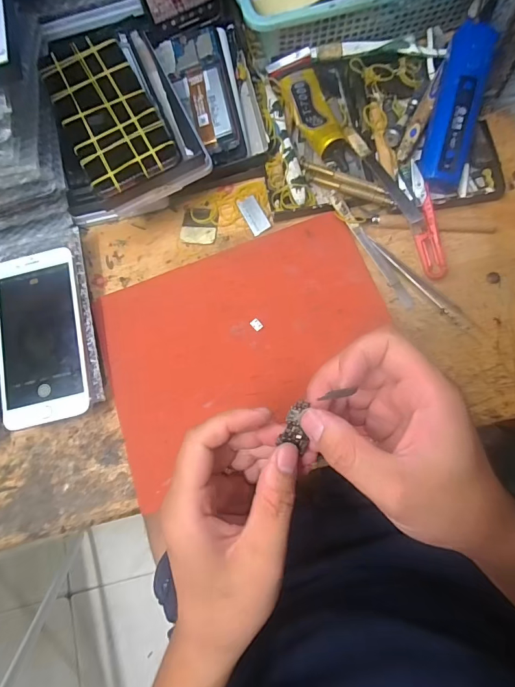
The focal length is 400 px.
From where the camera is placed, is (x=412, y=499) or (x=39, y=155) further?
(x=39, y=155)

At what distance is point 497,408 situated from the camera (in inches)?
12.67

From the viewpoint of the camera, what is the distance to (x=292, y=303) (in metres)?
0.360

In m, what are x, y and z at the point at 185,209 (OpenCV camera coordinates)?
(-0.073, -0.136, 0.402)

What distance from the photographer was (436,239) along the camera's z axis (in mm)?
346

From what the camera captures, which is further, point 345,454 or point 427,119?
point 427,119

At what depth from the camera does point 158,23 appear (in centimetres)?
39.3

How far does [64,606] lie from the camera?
950 millimetres

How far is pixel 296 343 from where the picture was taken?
0.349 metres

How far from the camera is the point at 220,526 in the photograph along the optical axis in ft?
0.725

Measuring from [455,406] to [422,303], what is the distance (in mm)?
169

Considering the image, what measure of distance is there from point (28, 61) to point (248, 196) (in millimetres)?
220

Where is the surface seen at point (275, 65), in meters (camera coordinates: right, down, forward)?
(0.018, -0.274, 0.391)

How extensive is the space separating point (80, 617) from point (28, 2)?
114.4 centimetres

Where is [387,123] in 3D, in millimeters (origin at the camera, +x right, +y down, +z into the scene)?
(125, -211, 382)

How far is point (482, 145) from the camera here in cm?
36.5

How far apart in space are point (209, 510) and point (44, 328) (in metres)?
0.235

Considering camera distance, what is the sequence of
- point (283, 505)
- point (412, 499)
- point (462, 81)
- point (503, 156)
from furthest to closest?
point (503, 156) > point (462, 81) > point (283, 505) > point (412, 499)

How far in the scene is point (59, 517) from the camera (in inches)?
13.25

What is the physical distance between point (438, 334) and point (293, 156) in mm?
210

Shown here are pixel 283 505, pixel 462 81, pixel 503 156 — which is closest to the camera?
pixel 283 505

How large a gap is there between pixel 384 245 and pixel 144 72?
268 mm

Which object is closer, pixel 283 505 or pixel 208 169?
pixel 283 505
